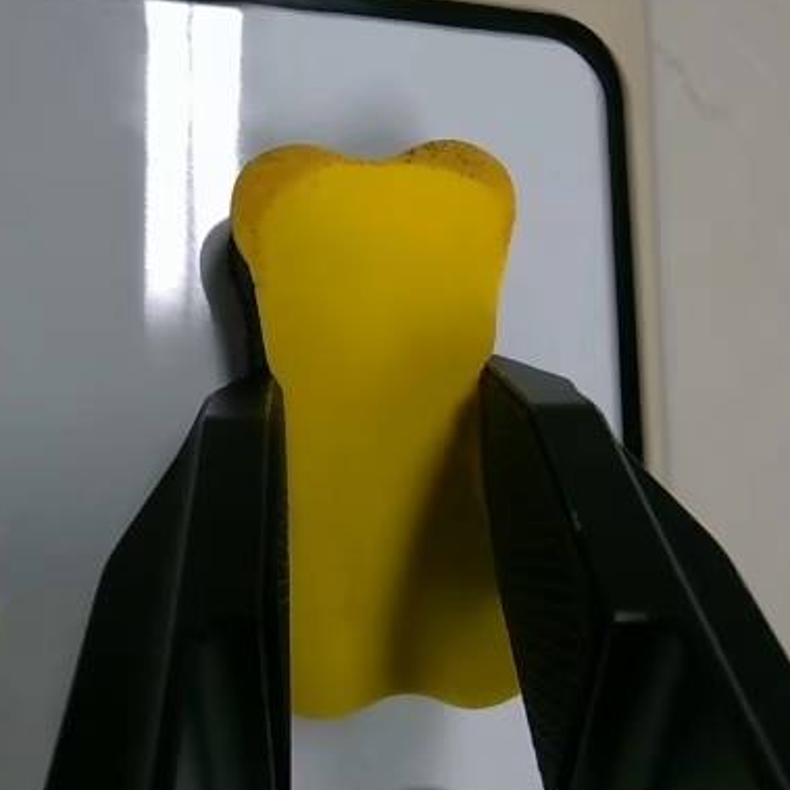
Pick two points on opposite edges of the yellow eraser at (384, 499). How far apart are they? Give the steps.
Physical span: about 6.3 cm
Edges: (371, 160), (393, 697)
Apparent span = sqrt((393 - 371)^2 + (697 - 160)^2) = 537 px
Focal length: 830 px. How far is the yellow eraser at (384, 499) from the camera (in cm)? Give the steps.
Distance from the camera = focal length * physical span / apparent span = 830 * 6.3 / 537 = 9.7 cm
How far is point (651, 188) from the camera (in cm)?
13.6
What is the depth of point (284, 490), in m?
0.08
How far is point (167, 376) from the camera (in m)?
0.11
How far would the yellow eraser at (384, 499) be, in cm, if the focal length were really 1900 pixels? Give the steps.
Distance from the camera = focal length * physical span / apparent span = 1900 * 6.3 / 537 = 22.3 cm
